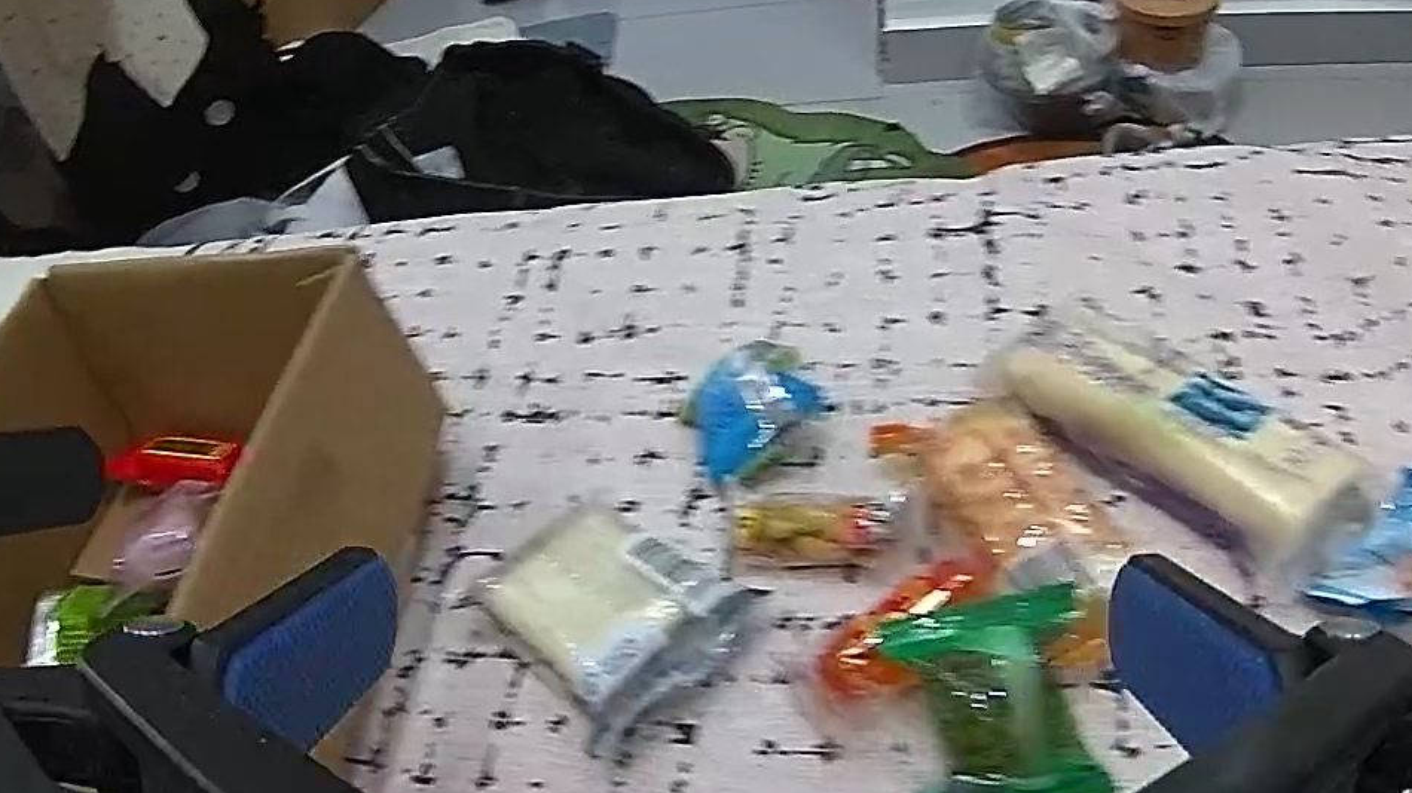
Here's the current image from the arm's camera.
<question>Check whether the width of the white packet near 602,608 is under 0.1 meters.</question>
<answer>yes</answer>
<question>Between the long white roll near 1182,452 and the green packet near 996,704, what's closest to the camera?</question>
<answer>the green packet</answer>
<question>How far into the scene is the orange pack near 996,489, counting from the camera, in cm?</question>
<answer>31.7 centimeters</answer>
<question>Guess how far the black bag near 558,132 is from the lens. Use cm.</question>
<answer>114.8 centimeters</answer>
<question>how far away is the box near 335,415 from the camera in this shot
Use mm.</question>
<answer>315 millimeters</answer>
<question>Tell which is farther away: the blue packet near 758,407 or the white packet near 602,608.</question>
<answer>the blue packet</answer>
